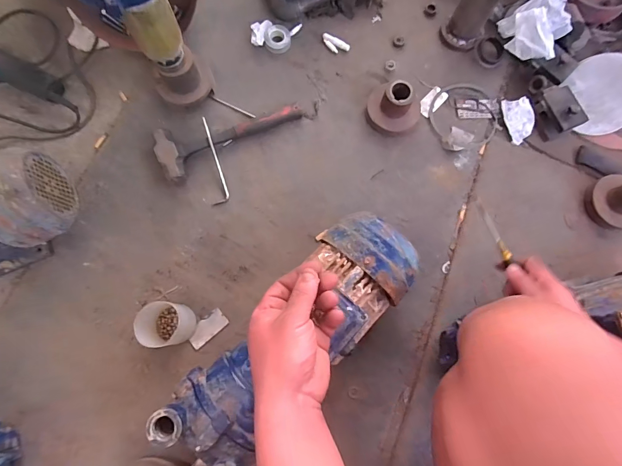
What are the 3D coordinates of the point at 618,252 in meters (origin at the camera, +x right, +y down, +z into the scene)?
(0.672, 0.042, 0.800)

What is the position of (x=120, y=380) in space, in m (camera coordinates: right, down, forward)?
(-0.360, 0.279, 0.694)

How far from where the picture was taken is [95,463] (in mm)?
652

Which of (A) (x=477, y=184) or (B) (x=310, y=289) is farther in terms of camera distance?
(A) (x=477, y=184)

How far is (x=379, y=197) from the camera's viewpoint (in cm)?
79.1

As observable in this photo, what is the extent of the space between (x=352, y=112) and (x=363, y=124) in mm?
37

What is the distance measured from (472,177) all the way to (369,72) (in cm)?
33.8

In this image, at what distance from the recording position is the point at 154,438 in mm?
509

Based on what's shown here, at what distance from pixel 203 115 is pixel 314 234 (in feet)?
1.178

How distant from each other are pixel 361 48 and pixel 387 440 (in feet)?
2.799

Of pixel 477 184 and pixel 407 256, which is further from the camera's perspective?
pixel 477 184

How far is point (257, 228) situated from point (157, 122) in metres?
0.320

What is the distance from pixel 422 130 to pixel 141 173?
0.624 metres

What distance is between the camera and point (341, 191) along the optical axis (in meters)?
0.802

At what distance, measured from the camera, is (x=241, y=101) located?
0.838m

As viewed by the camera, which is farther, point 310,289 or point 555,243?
point 555,243

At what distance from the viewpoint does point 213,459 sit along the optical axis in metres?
0.528

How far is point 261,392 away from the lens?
33.2cm

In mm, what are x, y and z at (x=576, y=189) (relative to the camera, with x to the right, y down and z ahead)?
(596, -98, 824)

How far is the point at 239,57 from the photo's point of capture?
2.782ft

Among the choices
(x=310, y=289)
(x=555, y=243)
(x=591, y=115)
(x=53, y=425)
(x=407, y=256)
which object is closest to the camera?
(x=310, y=289)

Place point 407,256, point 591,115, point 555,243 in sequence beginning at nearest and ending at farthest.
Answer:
point 407,256 < point 555,243 < point 591,115

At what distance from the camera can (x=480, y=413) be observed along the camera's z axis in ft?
1.000
